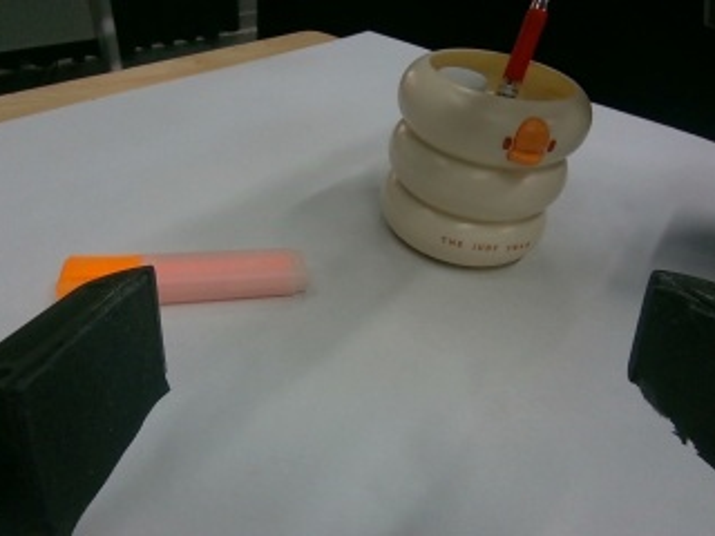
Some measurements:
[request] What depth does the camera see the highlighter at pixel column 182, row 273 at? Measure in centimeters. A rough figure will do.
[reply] 23 cm
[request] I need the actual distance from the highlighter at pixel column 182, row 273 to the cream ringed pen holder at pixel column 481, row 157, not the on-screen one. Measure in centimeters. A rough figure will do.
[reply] 16 cm
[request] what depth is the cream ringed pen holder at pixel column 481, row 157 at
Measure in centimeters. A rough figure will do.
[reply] 24 cm
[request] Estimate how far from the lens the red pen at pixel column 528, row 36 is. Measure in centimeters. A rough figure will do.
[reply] 27 cm
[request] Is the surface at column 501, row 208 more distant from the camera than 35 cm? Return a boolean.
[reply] false
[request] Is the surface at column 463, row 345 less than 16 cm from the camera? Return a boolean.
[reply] false
